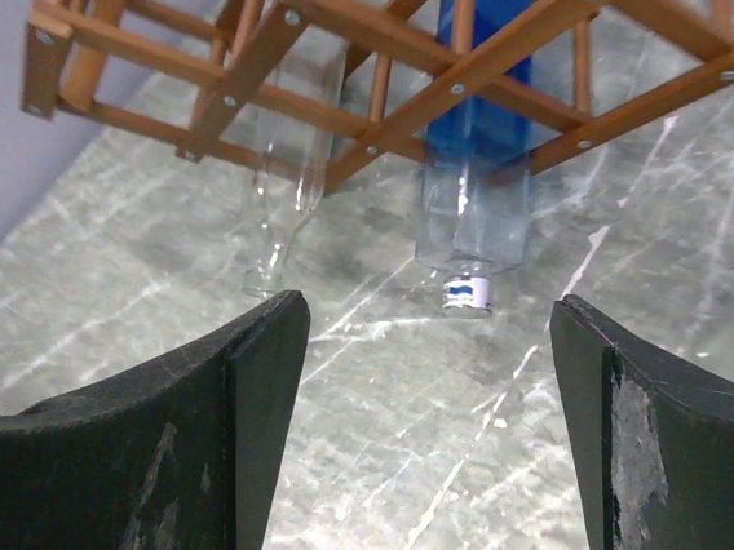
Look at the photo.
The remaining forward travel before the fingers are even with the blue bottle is 0.194 meters.
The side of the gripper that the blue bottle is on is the right.
